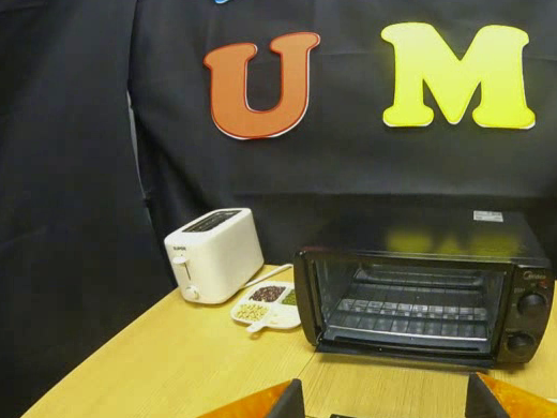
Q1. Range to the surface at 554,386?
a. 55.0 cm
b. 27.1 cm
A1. b

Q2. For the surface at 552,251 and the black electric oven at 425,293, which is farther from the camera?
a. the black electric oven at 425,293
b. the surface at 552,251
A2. b

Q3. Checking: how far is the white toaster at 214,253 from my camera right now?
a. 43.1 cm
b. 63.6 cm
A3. b

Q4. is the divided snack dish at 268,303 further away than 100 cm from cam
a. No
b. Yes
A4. a

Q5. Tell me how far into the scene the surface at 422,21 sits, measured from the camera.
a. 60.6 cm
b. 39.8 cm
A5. a

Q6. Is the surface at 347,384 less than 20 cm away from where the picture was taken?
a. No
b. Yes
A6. a

